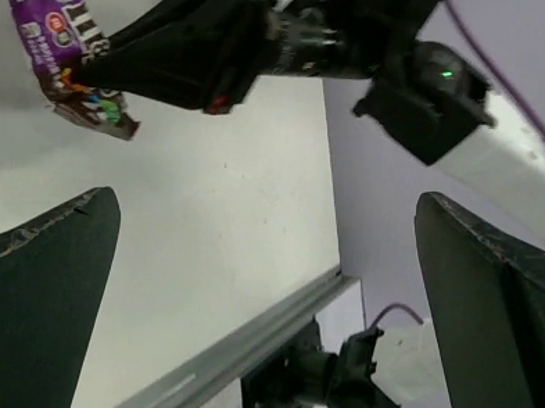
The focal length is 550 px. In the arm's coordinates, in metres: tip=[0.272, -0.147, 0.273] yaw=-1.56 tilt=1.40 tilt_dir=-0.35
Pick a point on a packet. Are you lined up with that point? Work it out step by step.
Packet: pixel (61, 36)
Where the gripper would land if it went straight down: left of the image
Error right in the image ≈ 0.065 m
Error up in the image ≈ 0.116 m
Image right, in the arm's axes = (cos(yaw), sin(yaw)) = (cos(-1.56), sin(-1.56)) = (0.011, -1.000)
Image up, in the arm's axes = (-sin(yaw), cos(yaw)) = (1.000, 0.011)
Move = error right × image right + error up × image up = 0.065 × (0.011, -1.000) + 0.116 × (1.000, 0.011) = (0.117, -0.064) m
New position = tip + move = (0.272, -0.147) + (0.117, -0.064) = (0.389, -0.211) m
Distance to move = √(0.117² + (-0.064)²) = 0.133 m
Lined up (within 0.02 m)? 0.133 ≥ 0.02, so no
